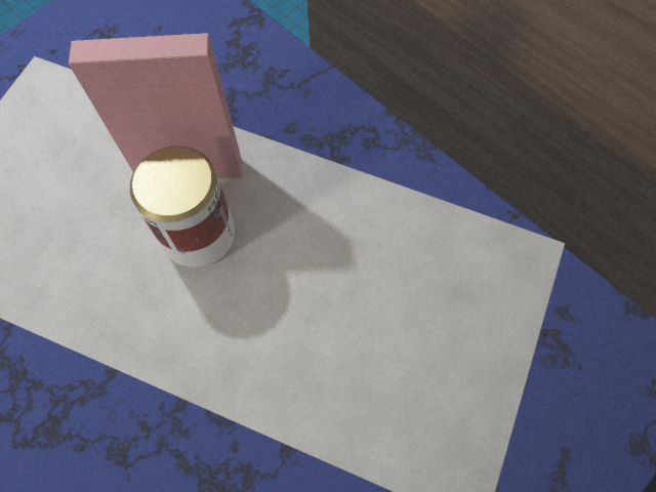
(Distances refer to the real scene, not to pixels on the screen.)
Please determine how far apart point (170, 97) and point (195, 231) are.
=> 114 mm
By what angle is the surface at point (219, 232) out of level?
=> 90°
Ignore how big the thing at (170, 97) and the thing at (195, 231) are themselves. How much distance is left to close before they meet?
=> 27 mm
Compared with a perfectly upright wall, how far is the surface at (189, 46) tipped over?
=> 90°
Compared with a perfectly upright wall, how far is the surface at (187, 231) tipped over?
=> 0°
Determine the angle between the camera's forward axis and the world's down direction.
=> 24°
